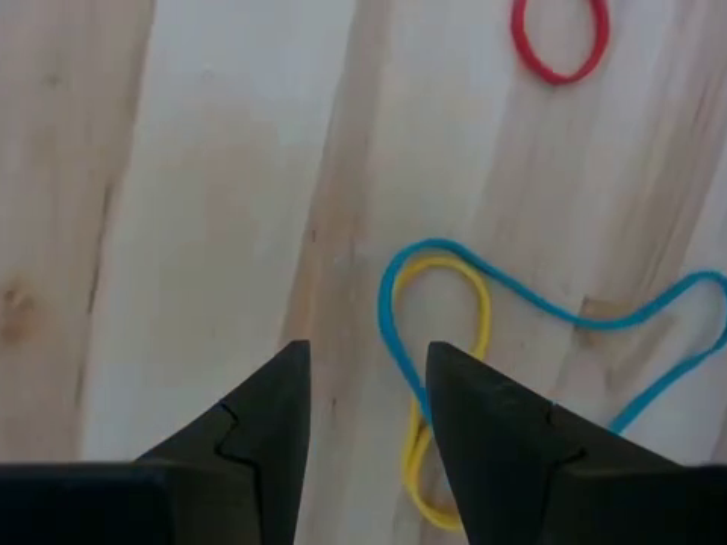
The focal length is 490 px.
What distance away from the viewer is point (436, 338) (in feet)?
0.464

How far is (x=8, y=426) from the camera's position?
11.0 cm

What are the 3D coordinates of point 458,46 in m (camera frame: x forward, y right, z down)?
(0.126, 0.024, -0.057)

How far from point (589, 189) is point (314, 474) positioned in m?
0.115

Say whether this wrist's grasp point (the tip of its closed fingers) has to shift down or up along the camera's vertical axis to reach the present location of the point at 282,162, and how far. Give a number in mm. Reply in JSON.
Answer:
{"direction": "up", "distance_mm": 47}

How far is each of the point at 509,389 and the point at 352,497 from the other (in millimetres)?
82

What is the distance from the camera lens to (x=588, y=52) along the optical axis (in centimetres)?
13.8

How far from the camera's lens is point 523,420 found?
7.1cm

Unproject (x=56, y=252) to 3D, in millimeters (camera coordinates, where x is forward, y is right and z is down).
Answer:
(106, -70, -5)

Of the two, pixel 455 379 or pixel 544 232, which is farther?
pixel 544 232

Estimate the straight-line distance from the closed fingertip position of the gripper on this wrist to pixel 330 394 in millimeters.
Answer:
30

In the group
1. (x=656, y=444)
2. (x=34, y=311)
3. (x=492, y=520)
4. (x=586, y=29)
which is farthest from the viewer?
(x=656, y=444)

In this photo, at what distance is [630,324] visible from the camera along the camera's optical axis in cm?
16.2

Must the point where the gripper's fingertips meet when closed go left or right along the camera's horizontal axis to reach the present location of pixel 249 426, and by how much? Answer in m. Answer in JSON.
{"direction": "left", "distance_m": 0.017}

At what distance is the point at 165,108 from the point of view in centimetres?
10.8

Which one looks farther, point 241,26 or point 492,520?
point 241,26

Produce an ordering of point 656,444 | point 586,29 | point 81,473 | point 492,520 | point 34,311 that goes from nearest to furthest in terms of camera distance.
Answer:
point 81,473, point 492,520, point 34,311, point 586,29, point 656,444

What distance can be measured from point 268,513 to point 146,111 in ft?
0.290

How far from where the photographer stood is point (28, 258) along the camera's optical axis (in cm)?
10.4

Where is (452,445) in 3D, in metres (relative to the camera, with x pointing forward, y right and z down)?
(0.091, 0.016, 0.032)

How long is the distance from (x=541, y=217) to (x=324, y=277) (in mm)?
65

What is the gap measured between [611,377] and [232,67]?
0.485ft

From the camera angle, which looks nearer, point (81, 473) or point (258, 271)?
point (81, 473)

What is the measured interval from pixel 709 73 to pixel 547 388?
0.347 feet

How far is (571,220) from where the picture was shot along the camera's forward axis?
0.485ft

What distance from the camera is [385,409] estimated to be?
0.141m

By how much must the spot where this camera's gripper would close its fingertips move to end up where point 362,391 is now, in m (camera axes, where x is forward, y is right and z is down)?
(0.028, -0.002, 0.013)
